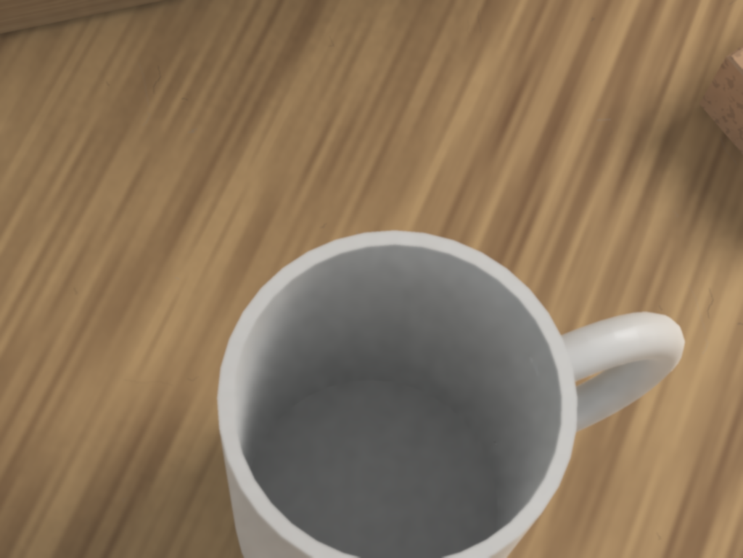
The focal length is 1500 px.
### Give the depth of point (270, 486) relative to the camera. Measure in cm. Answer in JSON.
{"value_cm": 37.5}

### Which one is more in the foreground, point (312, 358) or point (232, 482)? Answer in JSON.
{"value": "point (232, 482)"}

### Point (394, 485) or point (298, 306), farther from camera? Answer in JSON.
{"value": "point (394, 485)"}

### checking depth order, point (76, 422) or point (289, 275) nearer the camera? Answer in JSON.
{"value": "point (289, 275)"}

